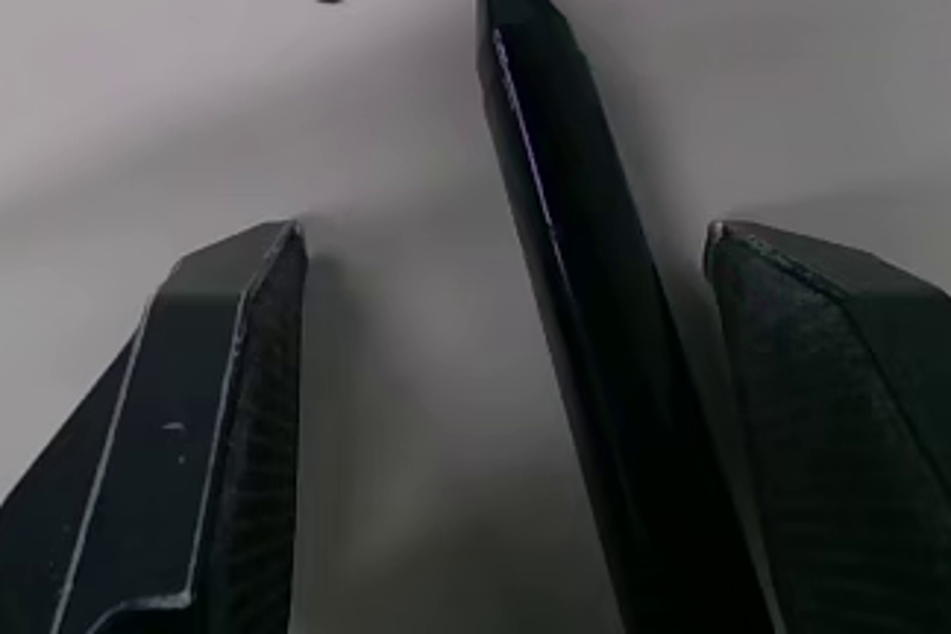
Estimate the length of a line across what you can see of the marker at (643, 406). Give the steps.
Physical size ≈ 1.1 cm
Endpoints: (572, 429), (698, 389)
Size in the image = sqrt((698 - 572)^2 + (429 - 389)^2) = 132 px
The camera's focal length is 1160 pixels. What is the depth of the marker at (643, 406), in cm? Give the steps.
Depth = focal length * physical size / size in the image = 1160 * 1.1 / 132 = 9.7 cm
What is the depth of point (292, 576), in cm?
9.4
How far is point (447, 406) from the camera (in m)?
0.102
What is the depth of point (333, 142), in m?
0.113
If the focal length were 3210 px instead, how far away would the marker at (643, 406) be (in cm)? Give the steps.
Depth = focal length * physical size / size in the image = 3210 * 1.1 / 132 = 26.8 cm
